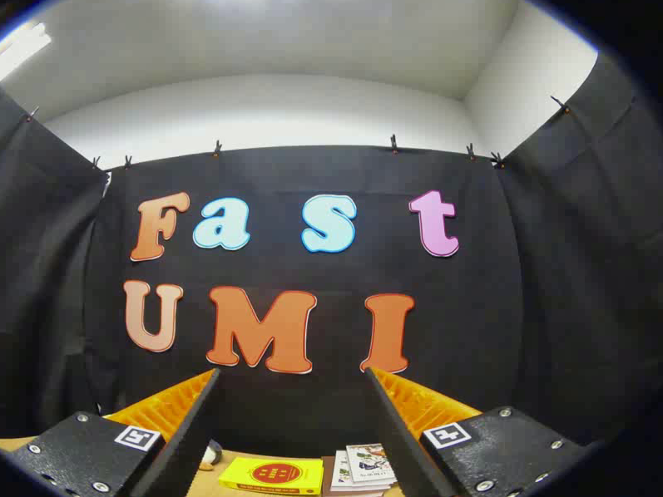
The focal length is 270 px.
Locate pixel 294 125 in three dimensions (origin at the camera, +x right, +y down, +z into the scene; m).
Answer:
(-0.214, -0.909, 1.583)

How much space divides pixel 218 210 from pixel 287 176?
12.08 inches

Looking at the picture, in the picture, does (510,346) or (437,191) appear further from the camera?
(437,191)

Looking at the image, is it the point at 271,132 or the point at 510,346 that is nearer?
the point at 510,346

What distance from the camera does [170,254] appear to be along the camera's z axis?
933 millimetres

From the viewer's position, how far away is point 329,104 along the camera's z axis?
1692 mm

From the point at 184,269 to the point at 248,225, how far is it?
0.310m

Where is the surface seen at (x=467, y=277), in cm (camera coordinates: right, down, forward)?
(46.3, 10.3, 83.6)

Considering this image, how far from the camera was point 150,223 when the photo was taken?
994 mm

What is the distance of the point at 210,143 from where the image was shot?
1467 millimetres

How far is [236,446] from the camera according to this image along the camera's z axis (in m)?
0.652

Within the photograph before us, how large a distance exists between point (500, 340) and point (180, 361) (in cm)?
112.3

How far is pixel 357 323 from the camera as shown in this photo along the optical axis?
2.627 ft

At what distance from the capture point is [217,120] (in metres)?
1.555

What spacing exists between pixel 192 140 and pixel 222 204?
923 mm

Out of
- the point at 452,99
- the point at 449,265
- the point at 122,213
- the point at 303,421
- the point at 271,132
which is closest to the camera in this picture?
the point at 303,421

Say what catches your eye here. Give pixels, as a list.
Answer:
- yellow book (273, 475)

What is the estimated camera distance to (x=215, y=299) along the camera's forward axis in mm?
849
